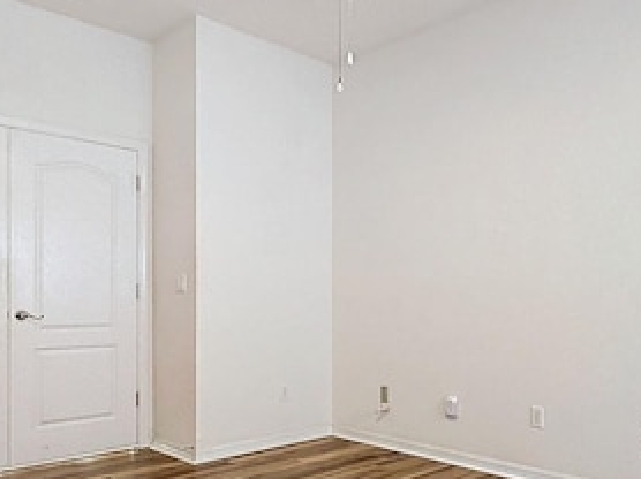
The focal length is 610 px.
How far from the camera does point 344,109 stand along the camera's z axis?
502cm

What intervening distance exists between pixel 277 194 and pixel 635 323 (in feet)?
8.90

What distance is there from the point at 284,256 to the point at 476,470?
2105 mm

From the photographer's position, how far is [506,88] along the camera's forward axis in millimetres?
3811

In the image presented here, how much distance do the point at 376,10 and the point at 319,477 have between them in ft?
9.86

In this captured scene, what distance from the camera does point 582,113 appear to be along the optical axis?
339 cm

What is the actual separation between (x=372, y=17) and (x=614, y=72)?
167 cm

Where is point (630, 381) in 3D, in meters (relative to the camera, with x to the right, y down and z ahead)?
(1.66, 0.76, 3.03)

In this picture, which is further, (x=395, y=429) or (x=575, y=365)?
(x=395, y=429)

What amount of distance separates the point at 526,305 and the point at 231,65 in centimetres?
265

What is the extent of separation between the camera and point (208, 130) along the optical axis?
175 inches

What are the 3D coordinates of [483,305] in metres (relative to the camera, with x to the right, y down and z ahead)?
(1.07, 0.44, 3.84)

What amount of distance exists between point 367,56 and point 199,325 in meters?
2.38

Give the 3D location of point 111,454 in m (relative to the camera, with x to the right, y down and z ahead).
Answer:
(-1.43, 1.54, 4.41)

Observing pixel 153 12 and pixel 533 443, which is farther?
pixel 153 12

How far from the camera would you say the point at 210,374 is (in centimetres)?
428

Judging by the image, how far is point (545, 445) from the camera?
3.38 metres

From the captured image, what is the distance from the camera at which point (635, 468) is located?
9.73 ft

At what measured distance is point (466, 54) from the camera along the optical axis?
4.08 meters

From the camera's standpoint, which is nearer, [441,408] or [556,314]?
[556,314]

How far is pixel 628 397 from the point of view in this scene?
9.95 ft
